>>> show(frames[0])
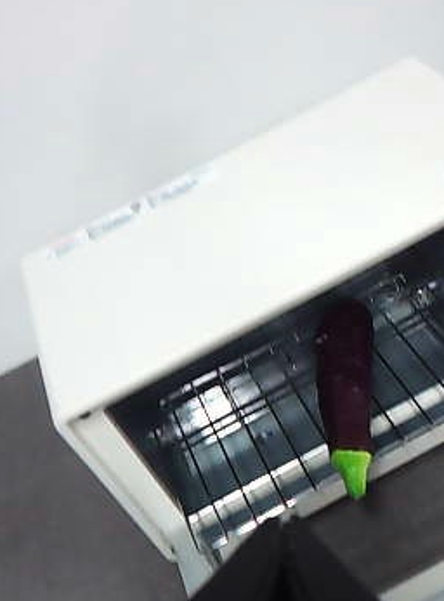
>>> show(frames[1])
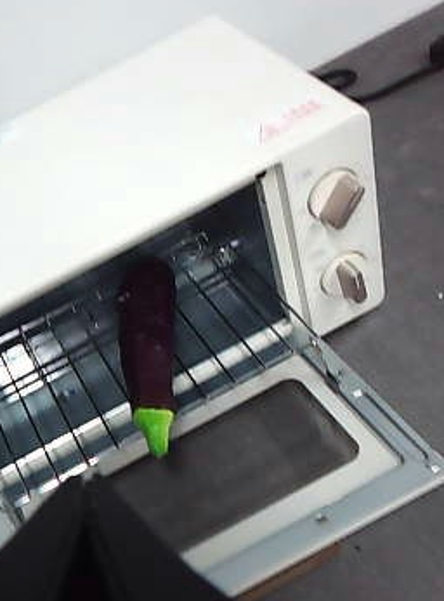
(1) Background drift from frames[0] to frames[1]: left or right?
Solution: Left
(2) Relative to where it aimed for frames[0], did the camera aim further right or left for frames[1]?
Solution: Right
